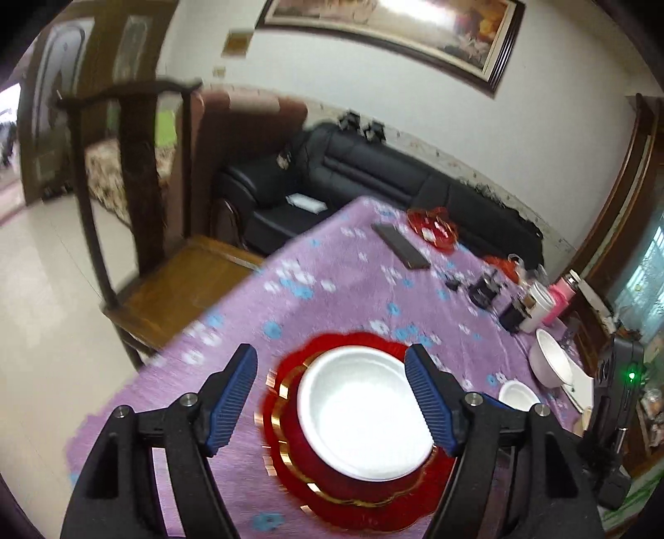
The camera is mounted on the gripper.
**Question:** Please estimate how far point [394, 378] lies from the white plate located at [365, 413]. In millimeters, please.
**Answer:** Approximately 48 mm.

